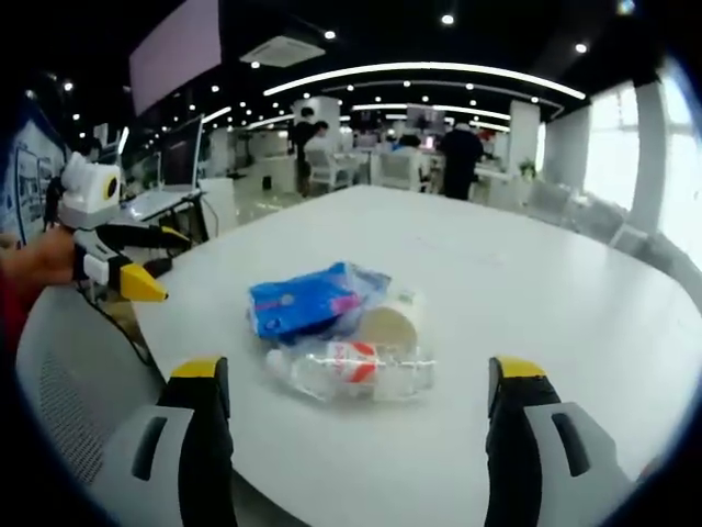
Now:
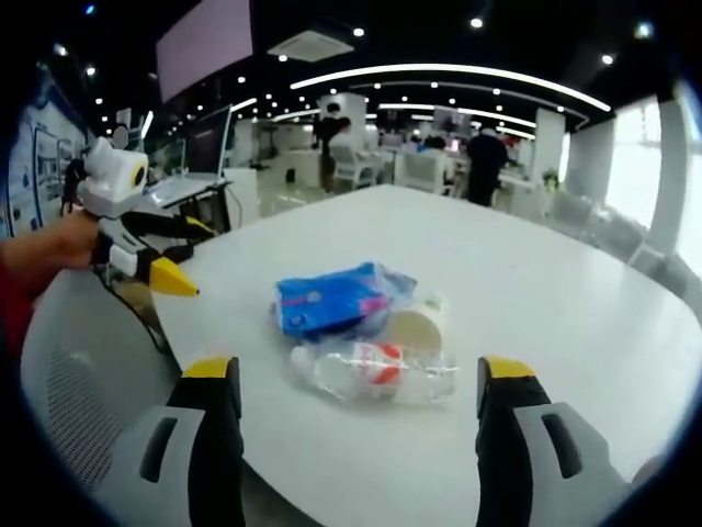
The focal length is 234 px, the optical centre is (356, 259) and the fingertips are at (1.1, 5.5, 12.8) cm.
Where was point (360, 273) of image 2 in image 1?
[331, 274]
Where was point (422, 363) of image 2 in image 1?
[398, 359]
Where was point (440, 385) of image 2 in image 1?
[418, 380]
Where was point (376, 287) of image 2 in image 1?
[347, 285]
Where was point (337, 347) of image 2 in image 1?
[312, 348]
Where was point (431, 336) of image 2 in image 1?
[405, 331]
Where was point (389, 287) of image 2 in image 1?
[364, 285]
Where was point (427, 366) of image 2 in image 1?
[402, 361]
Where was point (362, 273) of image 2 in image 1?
[333, 273]
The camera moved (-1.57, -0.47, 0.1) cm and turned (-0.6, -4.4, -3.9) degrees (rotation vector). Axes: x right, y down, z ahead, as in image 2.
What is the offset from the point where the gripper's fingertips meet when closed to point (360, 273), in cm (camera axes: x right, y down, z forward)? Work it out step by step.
Same point in image 1: (331, 274)
Lens distortion: small
With the camera's turn undone = (331, 274) rotated by (0.6, 4.4, 3.9) degrees = (348, 270)
Parallax in x = 348 - 360 = -12 px
Pixels from centre = 348 - 356 = -8 px
Depth = (focal length * move right - pixels from centre * move ahead) / parallax = (234 * (-1.57) - (-8) * 0.1) / (-12) = (-367.38 - (-0.8)) / (-12) = -366.58 / (-12) = 30.5 cm
Right of the camera = (x - centre x) * depth / focal length = (360 - 356) * 30.5 / 234 = 0.5 cm
Down from the camera = (y - centre y) * depth / focal length = (273 - 259) * 30.5 / 234 = 1.8 cm
From the fingertips = (right, down, depth) - fingertips = (0.5, 1.8, 30.5) - (1.1, 5.5, 12.8) = (-0.6, -3.7, 17.7) cm
Between the fingers? no
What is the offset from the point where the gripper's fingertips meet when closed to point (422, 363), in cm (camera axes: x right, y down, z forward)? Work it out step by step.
Same point in image 1: (398, 359)
Lens distortion: too large to triangulate
Depth ~ 20.3 cm
Right of the camera ~ 6.5 cm
Down from the camera ~ 10.1 cm
From the fingertips = (right, down, depth) - fingertips = (6.5, 10.1, 20.3) - (1.1, 5.5, 12.8) = (5.4, 4.6, 7.5) cm
Between the fingers? no
